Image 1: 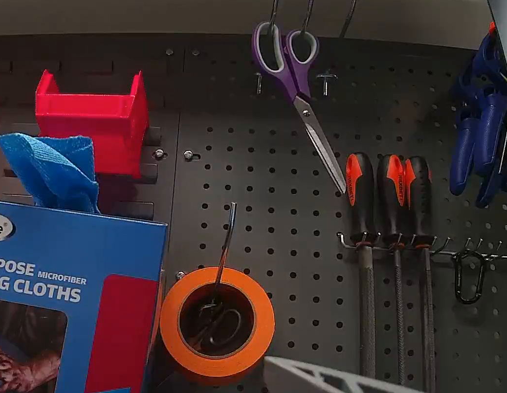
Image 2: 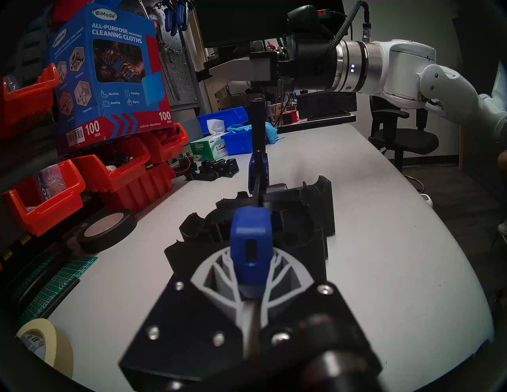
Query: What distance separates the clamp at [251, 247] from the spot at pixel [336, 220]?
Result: 16.7 cm.
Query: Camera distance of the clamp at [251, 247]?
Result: 10.4 cm.
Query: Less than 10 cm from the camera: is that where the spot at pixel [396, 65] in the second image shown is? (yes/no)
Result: No.
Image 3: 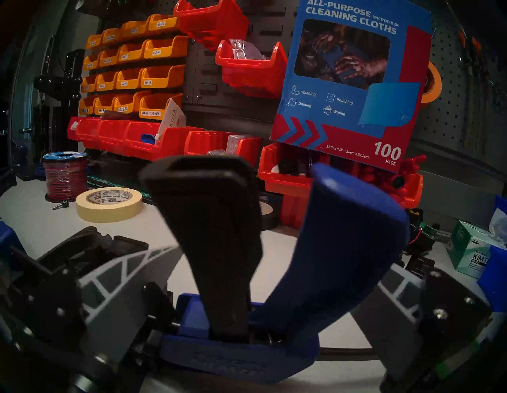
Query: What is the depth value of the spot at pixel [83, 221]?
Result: 27.7 cm.
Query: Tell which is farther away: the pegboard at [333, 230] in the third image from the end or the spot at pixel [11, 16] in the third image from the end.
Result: The spot at pixel [11, 16] in the third image from the end.
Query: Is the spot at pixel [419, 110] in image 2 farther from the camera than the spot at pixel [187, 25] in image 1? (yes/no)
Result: Yes.
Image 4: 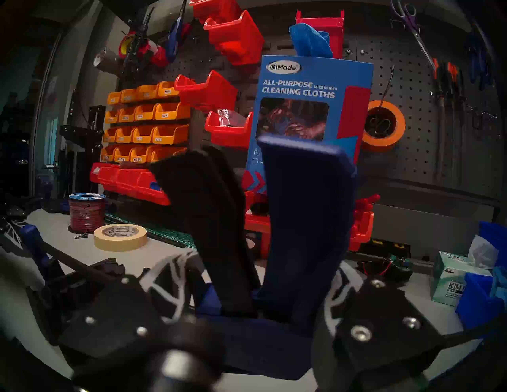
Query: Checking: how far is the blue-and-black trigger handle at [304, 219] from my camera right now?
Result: 6.1 cm.
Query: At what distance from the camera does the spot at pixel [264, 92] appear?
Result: 31.3 cm.
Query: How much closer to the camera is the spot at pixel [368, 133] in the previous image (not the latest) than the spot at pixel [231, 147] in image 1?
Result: 37.1 cm.
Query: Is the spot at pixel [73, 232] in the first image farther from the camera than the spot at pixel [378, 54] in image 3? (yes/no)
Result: Yes.
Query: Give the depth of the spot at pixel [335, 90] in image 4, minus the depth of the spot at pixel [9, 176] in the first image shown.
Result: -27.5 cm.
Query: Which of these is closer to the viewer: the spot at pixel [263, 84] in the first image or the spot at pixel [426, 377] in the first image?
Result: The spot at pixel [426, 377] in the first image.
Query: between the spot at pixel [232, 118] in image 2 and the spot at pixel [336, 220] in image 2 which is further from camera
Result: The spot at pixel [232, 118] in image 2.
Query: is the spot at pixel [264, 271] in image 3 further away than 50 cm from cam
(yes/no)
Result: No.
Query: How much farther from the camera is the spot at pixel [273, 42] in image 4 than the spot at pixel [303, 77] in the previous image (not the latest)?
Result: 27.5 cm.
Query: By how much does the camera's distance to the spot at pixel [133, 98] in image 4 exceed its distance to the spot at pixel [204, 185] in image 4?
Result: 56.9 cm.
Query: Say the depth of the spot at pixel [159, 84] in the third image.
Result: 43.5 cm.
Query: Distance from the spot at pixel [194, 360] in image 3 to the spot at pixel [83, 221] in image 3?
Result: 31.1 cm.
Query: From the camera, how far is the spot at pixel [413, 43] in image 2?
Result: 19.8 cm.
